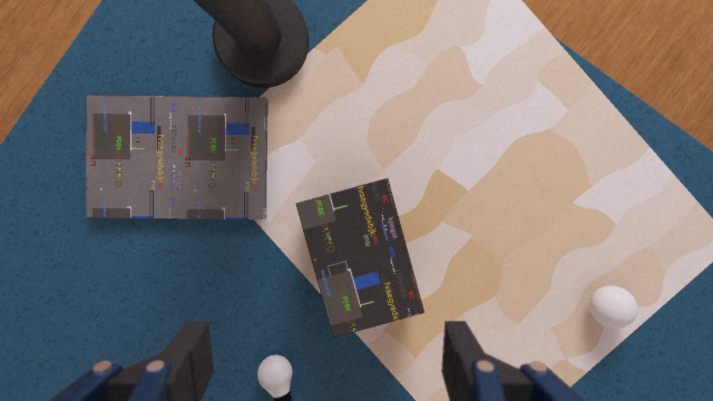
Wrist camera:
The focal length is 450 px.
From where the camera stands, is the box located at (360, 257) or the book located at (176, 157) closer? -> box
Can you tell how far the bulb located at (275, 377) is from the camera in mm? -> 419
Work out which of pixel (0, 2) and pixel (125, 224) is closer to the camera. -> pixel (125, 224)
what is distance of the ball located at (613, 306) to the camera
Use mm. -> 414
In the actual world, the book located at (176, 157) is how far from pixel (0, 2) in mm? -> 1110
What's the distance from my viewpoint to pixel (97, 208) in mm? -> 438
